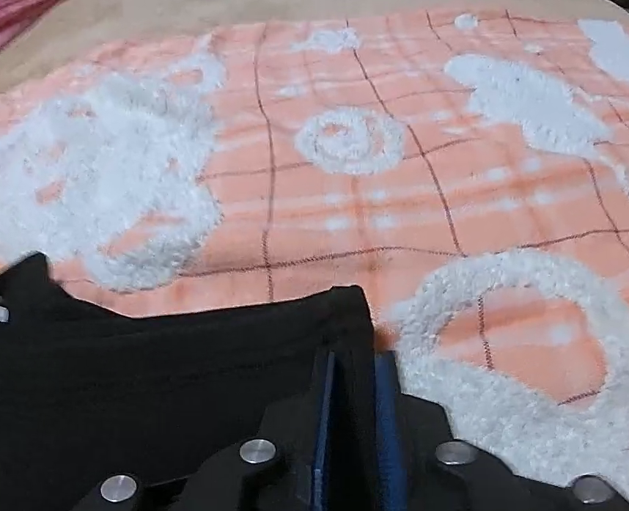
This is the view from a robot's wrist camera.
If you measured straight from point (x=423, y=89) to point (x=377, y=7) with a ruler, what would you get?
A: 214mm B: 442mm C: 103mm
A
Give me the range from the camera to point (x=72, y=128).
A: 178mm B: 308mm
B
Depth estimate for point (x=405, y=16), please.
A: 401mm B: 212mm
A
which is deeper point (x=22, y=178) or point (x=155, y=430)
A: point (x=22, y=178) B: point (x=155, y=430)
A
What is the distance between the camera and point (x=377, y=7)?
A: 262mm B: 160mm C: 430mm
C
For point (x=407, y=226) and point (x=423, y=89), whose distance to the camera is larger?
A: point (x=407, y=226) B: point (x=423, y=89)
B
Please give distance of point (x=155, y=430) from point (x=407, y=226).
A: 132mm B: 80mm C: 217mm D: 358mm
A
